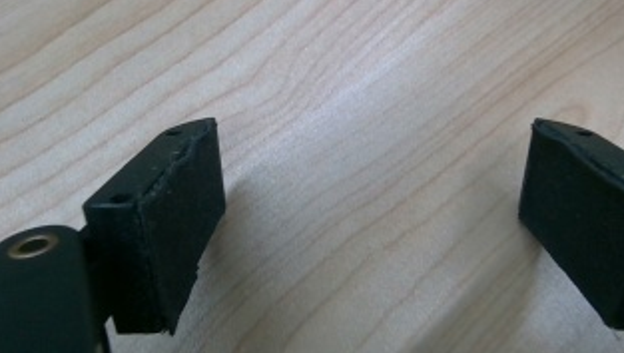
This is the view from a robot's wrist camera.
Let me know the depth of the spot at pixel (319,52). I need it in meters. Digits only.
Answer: 0.12
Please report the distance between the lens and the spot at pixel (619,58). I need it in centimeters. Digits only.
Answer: 12
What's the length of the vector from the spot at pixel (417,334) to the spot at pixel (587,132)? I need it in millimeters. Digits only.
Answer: 54
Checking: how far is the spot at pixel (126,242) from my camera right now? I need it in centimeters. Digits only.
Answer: 7
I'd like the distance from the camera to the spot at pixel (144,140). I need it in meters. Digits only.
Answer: 0.11
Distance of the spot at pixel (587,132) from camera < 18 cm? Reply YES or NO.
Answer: YES
